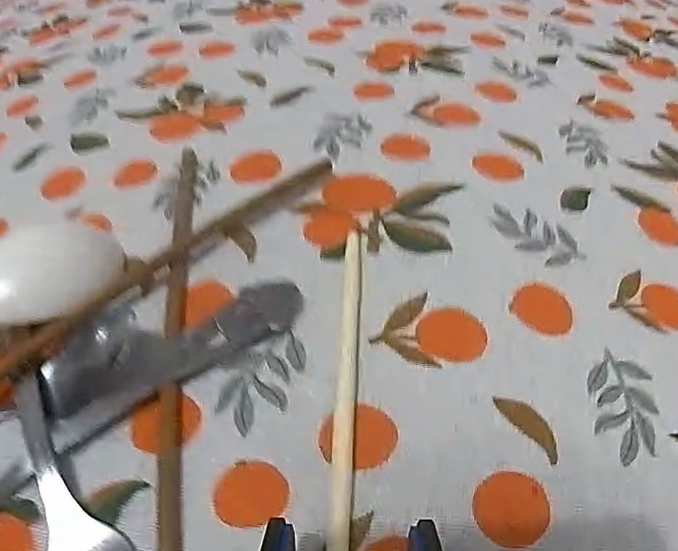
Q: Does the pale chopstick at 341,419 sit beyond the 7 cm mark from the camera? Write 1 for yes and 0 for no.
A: 1
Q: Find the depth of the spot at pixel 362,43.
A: 32.2 cm.
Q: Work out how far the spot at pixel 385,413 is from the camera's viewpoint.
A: Close to 15.8 cm.
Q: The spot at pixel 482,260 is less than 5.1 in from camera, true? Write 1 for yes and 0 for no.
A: 0
